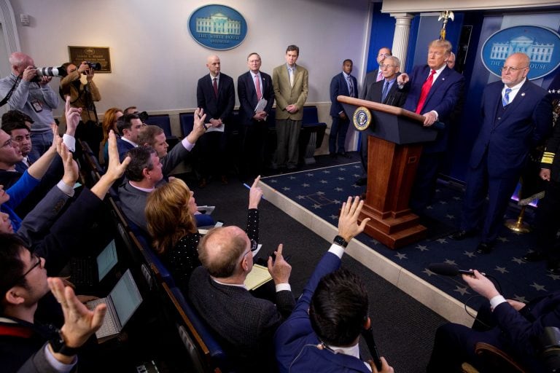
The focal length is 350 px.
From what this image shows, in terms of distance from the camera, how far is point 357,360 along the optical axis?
1.09m

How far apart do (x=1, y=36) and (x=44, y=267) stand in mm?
4167

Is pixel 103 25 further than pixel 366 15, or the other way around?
pixel 366 15

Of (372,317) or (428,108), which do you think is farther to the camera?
(428,108)

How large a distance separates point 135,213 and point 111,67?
3.36 m

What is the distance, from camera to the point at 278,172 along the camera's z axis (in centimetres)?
544

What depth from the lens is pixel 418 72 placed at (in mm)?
3562

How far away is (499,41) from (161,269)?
479 cm

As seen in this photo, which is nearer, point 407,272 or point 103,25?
point 407,272

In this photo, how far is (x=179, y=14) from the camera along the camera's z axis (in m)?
4.90

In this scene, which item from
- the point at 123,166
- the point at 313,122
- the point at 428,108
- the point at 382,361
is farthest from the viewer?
the point at 313,122

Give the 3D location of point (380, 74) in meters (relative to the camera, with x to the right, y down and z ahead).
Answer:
(1.36, -1.51, 4.77)

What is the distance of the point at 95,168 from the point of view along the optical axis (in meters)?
2.76

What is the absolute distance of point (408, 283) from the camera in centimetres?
282

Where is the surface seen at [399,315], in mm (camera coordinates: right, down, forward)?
(869, 944, 2582)

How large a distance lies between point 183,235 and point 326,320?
972 mm

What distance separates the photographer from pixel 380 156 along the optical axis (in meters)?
3.10

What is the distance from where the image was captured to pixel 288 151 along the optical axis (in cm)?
560

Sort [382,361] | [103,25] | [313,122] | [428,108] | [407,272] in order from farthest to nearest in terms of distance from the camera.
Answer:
[313,122] → [103,25] → [428,108] → [407,272] → [382,361]

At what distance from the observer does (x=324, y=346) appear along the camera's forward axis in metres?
1.11

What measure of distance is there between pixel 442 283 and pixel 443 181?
2.71 metres

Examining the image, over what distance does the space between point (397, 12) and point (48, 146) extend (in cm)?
461

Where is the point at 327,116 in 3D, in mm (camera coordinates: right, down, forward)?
(888, -1329, 6688)
